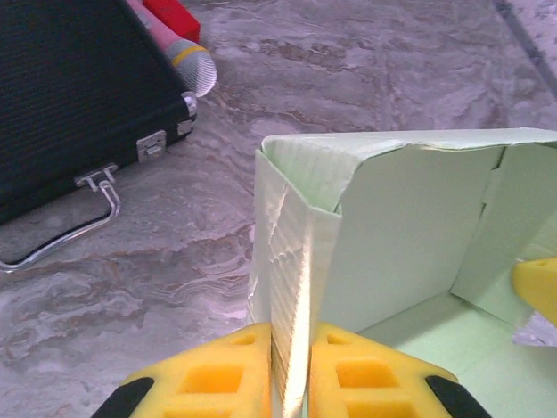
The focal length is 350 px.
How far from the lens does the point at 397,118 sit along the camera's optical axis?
1.512ft

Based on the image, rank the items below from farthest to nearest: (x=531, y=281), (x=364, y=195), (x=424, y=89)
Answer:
(x=424, y=89) > (x=531, y=281) > (x=364, y=195)

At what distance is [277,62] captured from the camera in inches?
16.91

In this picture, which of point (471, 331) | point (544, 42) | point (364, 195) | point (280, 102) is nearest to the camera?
point (364, 195)

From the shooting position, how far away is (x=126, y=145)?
11.32 inches

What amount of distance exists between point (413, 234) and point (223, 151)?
9.59 inches

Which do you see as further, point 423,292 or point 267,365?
point 423,292

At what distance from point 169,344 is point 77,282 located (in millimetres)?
93

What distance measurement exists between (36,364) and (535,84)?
2.533ft

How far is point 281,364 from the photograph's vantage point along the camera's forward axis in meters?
0.08

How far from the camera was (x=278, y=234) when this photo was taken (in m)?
0.09

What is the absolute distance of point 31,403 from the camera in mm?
256

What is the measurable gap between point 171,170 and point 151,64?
9.7cm

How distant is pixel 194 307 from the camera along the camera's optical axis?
1.019ft

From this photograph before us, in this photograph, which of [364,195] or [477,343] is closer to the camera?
[364,195]

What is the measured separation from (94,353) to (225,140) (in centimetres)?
23.0

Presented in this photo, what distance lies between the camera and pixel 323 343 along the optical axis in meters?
0.08

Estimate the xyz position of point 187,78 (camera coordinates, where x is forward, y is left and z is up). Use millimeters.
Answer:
(338, 88, 126)

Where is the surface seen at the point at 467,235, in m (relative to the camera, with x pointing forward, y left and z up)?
(0.194, -0.106, -0.015)

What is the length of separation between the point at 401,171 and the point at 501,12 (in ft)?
2.24

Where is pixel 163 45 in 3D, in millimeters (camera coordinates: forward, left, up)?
(342, 113, 161)

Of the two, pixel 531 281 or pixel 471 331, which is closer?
pixel 531 281

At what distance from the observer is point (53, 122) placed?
26.2 cm
